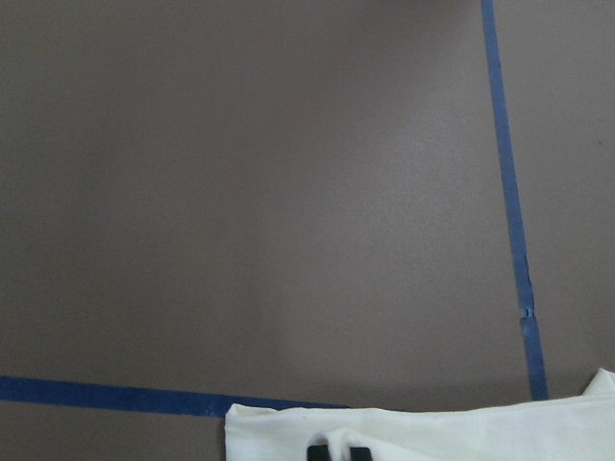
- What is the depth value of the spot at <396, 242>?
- Estimated at 254 mm.
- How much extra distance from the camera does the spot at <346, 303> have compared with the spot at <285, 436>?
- Looks like 39 mm.
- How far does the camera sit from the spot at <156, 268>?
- 227 mm from the camera.
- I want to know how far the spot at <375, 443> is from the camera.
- Approximately 201 mm.
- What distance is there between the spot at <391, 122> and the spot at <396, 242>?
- Straight line: 83 mm.
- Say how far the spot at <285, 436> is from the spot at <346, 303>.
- I'd say 72 mm.
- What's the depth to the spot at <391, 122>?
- 286 mm.
